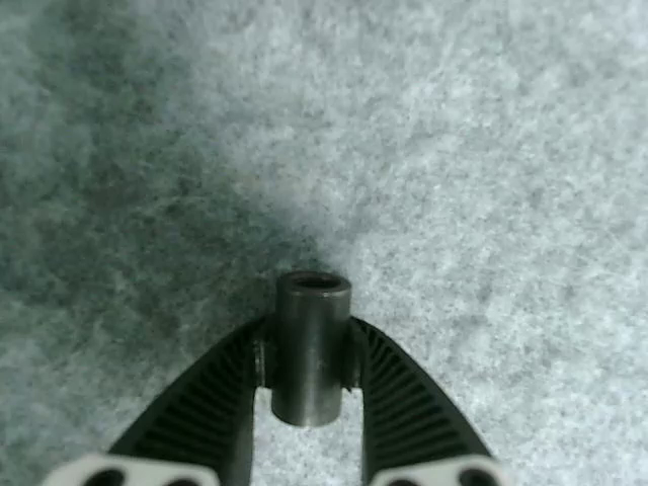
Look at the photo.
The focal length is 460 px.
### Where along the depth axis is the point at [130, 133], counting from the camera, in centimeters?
Approximately 11.4 cm.

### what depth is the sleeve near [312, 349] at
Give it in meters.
Roughly 0.104 m from the viewpoint.

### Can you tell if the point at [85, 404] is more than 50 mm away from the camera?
yes

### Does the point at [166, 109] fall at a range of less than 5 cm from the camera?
no

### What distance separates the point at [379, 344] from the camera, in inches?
Depth: 4.4 in.

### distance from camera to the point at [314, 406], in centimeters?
About 10.6 cm from the camera.

